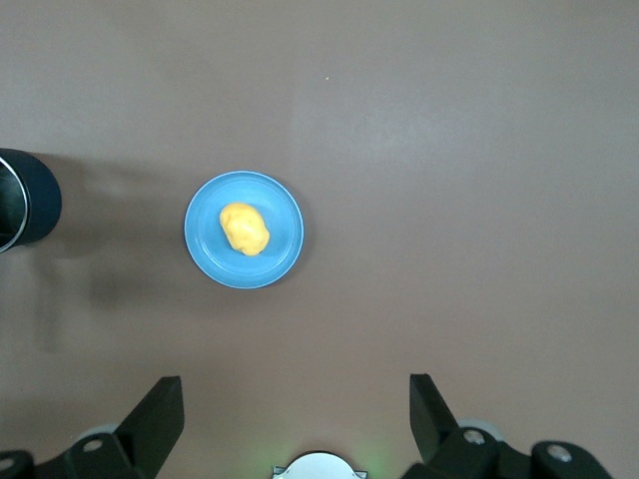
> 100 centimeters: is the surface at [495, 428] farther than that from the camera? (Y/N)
N.
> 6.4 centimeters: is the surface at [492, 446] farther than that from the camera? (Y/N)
Y.
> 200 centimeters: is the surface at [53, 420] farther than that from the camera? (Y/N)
N.
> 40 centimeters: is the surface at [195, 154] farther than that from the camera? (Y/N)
Y.
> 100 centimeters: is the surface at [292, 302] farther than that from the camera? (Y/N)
N.
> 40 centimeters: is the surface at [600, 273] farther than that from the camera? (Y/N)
Y.
